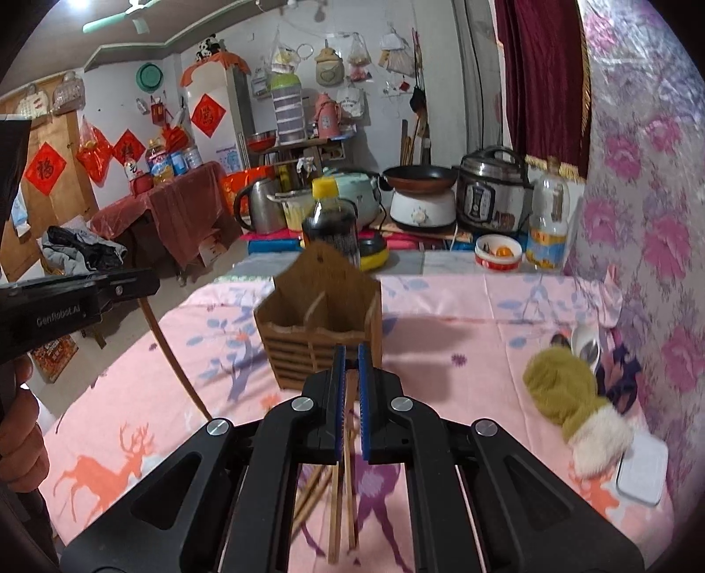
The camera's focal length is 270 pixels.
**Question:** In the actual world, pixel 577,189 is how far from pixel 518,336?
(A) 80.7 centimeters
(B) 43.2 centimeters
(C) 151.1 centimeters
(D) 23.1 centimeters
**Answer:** (B)

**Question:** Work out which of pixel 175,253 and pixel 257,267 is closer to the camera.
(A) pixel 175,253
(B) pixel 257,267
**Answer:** (B)

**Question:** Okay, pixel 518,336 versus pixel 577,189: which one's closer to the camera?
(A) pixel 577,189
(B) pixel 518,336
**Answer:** (B)

